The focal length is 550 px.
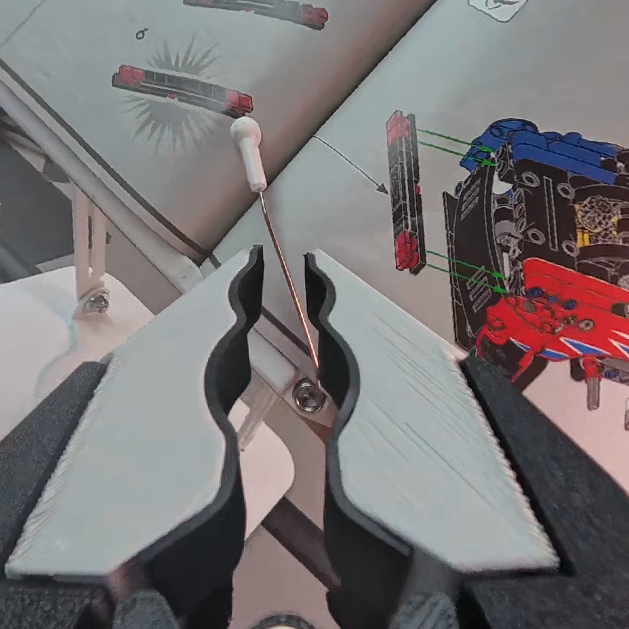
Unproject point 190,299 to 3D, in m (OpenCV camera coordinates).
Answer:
(-0.026, -0.003, 0.111)

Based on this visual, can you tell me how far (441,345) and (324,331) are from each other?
22 millimetres

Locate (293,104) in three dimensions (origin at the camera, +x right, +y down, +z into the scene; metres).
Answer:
(-0.008, -0.072, 0.185)

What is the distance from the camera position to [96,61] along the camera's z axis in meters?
0.201

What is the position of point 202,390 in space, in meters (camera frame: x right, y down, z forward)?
(-0.019, 0.012, 0.088)

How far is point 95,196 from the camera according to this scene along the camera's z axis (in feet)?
0.664

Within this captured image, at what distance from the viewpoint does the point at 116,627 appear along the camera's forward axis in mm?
59

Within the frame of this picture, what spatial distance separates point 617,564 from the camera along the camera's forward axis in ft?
0.217

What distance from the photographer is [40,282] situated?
1.224ft

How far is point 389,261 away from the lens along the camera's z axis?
17.3 centimetres

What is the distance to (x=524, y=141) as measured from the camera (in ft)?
0.548

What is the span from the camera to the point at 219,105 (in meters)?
0.185

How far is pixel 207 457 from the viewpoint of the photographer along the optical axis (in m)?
0.077

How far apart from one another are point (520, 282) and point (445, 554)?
11.8 centimetres
